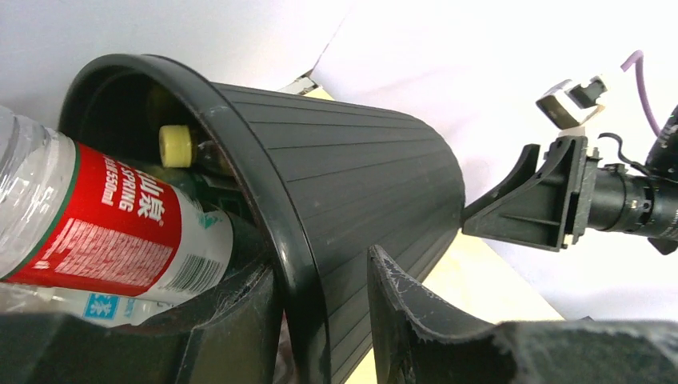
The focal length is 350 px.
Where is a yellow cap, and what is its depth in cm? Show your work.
Position in the image: (175, 134)
Edge pixels: (175, 126), (175, 167)
Span in the image = 167 − 126 = 41 px
True span ≈ 2.3 cm
Distance = focal length × true span ÷ span in the image = 350 × 2.3 ÷ 41 = 19.6 cm
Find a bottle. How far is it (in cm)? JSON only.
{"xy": [198, 146], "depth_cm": 20.1}
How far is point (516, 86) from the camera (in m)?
0.530
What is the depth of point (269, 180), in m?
0.121
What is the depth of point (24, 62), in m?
0.187
